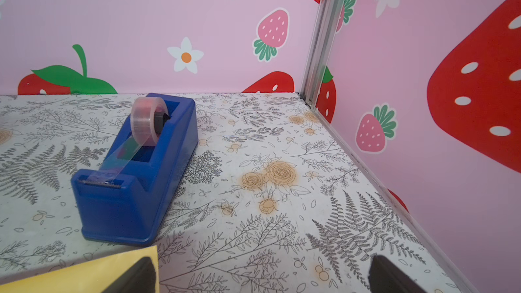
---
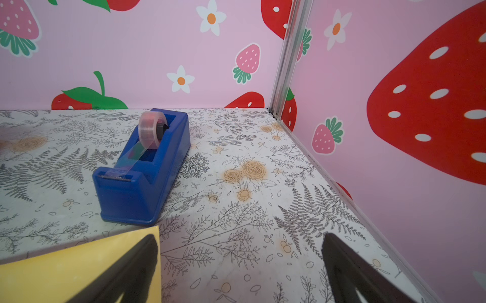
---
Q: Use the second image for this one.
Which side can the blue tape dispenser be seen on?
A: Left.
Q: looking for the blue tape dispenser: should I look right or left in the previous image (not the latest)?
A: Left.
